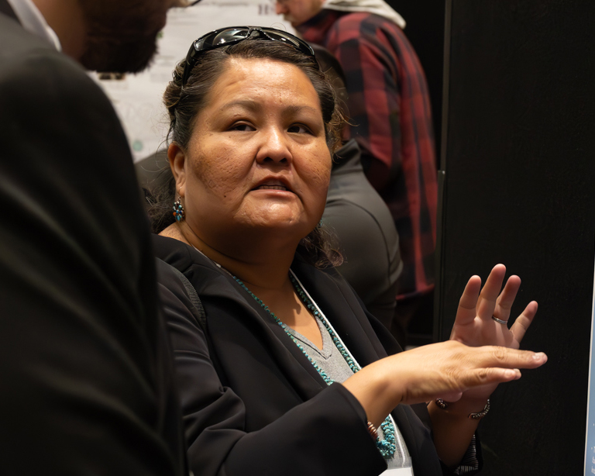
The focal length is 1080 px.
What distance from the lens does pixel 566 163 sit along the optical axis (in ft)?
6.02

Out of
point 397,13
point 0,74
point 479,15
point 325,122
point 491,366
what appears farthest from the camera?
point 397,13

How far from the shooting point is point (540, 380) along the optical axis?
1951 mm

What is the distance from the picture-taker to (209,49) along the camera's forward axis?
1.80 m

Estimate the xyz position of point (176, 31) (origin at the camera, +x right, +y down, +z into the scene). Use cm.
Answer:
(-57, -98, 514)

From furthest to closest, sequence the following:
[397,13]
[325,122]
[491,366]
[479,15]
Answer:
[397,13]
[479,15]
[325,122]
[491,366]

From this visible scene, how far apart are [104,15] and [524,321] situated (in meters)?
0.95

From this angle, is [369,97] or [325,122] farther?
[369,97]

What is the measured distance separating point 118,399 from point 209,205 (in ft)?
3.02

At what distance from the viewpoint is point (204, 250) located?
177 cm

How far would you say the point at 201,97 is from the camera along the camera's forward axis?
177cm

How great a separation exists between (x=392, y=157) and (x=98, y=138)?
2.86 meters

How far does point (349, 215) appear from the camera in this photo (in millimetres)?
2890

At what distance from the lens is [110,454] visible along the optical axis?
31.5 inches

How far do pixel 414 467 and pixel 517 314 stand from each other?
526mm

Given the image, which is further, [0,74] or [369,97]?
[369,97]

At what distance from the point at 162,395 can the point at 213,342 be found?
2.29ft

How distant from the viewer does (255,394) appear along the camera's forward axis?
1554 mm

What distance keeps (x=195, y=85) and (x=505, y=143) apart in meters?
0.67

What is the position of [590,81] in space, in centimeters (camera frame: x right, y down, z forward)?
(49, -26, 174)

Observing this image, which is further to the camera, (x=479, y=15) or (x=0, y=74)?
(x=479, y=15)

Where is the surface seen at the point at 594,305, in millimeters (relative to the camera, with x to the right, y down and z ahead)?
(476, 109, 1696)

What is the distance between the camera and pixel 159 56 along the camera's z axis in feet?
16.9
